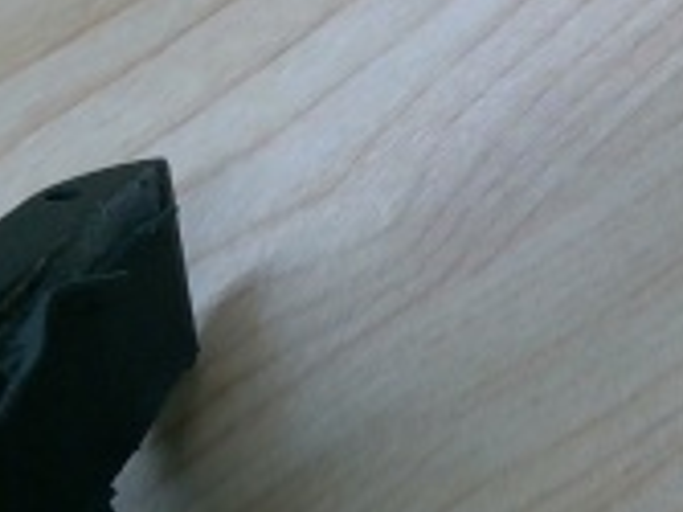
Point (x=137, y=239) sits 8 centimeters from the camera.
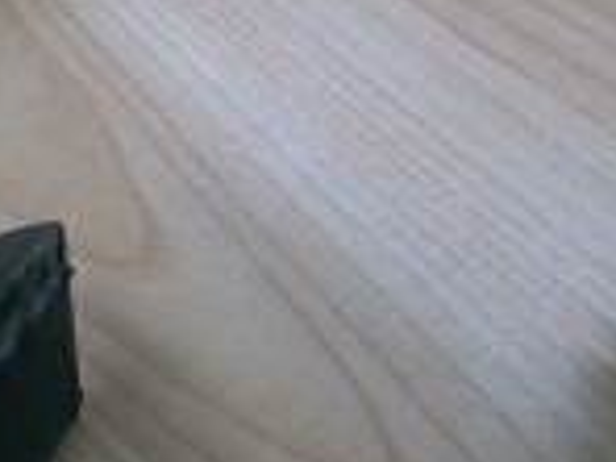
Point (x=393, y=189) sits 12 centimeters from the camera.
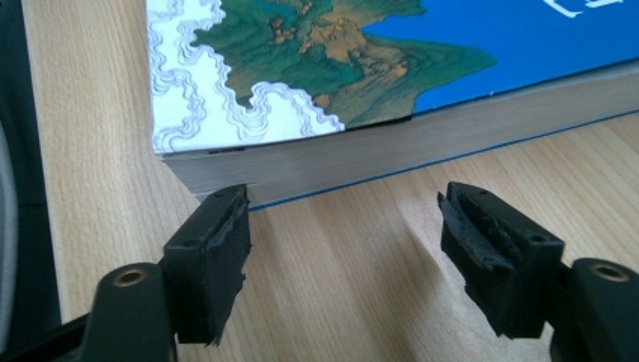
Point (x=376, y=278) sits 11 centimeters from the camera.
